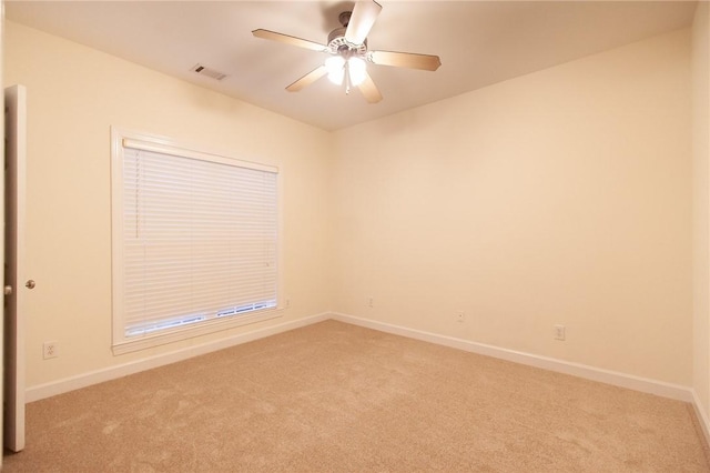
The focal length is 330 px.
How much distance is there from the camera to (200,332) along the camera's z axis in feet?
10.9

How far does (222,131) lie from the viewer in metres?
3.51

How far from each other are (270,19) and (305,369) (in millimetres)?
2754

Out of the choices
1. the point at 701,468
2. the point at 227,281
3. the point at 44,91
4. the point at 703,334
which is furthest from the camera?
the point at 227,281

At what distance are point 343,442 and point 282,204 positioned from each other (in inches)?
113

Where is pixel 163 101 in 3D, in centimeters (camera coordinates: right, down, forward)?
(-176, -124, 304)

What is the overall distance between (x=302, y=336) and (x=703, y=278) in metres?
3.45

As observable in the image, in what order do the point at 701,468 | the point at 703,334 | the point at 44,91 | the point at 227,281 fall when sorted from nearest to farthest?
the point at 701,468, the point at 703,334, the point at 44,91, the point at 227,281

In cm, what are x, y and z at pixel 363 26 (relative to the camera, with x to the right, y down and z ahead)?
(5, -119, 187)

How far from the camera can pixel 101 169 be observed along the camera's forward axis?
2.69 meters

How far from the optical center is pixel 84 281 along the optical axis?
8.55ft

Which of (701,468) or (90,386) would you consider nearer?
(701,468)

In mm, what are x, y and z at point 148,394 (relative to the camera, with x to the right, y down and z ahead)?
(-1531, 1170, 2449)

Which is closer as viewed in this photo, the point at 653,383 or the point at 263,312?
the point at 653,383

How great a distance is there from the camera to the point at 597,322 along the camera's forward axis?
2.71 meters

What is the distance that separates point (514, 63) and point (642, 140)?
3.82ft

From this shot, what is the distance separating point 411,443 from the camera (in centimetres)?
189

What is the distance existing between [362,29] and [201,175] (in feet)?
7.34

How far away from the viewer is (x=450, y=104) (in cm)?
355

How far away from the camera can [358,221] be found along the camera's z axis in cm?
443

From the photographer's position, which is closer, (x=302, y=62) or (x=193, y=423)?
(x=193, y=423)

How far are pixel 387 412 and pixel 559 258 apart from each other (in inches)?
77.5

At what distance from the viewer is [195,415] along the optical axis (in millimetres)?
2162
